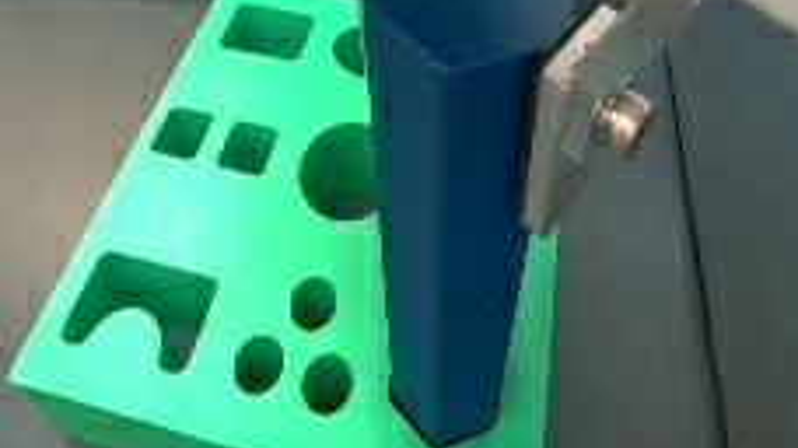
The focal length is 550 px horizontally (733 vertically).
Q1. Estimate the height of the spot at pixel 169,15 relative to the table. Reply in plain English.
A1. The spot at pixel 169,15 is 0 millimeters above the table.

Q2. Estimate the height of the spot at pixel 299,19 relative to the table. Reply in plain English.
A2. The spot at pixel 299,19 is 47 millimeters above the table.

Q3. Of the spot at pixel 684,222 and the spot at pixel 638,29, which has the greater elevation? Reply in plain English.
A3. The one that's higher is the spot at pixel 638,29.

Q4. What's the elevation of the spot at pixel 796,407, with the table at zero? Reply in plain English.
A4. Measured up from the table, the spot at pixel 796,407 is at 34 millimeters.

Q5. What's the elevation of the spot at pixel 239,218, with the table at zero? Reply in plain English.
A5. The spot at pixel 239,218 is 50 millimeters above the table.

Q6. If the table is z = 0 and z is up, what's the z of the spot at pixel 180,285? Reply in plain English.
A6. Measured up from the table, the spot at pixel 180,285 is at 40 millimeters.

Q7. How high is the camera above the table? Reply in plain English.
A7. The lens's height over the table is 272 millimeters.

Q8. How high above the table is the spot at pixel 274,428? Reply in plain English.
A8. Relative to the table, the height of the spot at pixel 274,428 is 50 millimeters.

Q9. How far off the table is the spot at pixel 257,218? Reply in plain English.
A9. The spot at pixel 257,218 is 50 millimeters above the table.

